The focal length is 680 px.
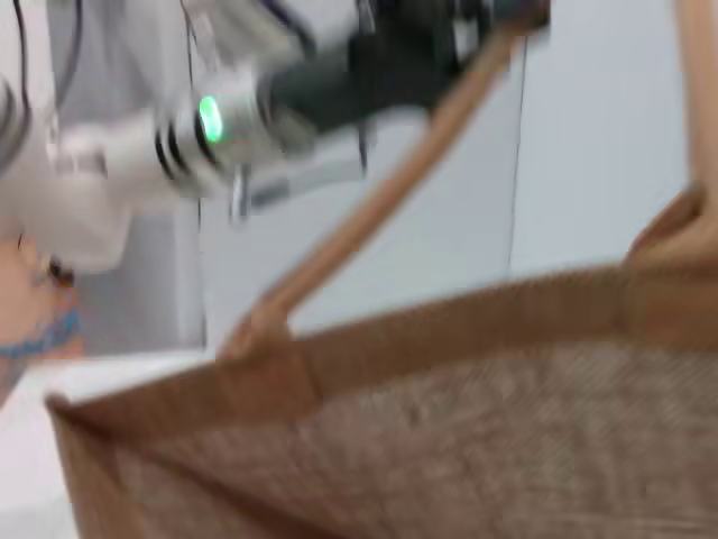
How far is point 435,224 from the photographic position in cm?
86.1

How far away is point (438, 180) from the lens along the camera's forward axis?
847 mm

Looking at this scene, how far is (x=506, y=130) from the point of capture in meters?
0.830

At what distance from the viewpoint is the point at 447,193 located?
85.1 cm

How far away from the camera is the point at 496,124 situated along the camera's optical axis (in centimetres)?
82.8

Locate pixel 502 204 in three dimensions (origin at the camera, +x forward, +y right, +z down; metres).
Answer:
(0.853, 0.170, -0.082)

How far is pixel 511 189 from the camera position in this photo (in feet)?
2.781

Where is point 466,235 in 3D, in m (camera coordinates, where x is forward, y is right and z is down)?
(0.864, 0.127, -0.045)

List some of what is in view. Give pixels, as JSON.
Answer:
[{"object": "handle", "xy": [381, 202]}]

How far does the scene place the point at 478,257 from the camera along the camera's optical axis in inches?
34.29

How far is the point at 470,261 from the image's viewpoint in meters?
0.872
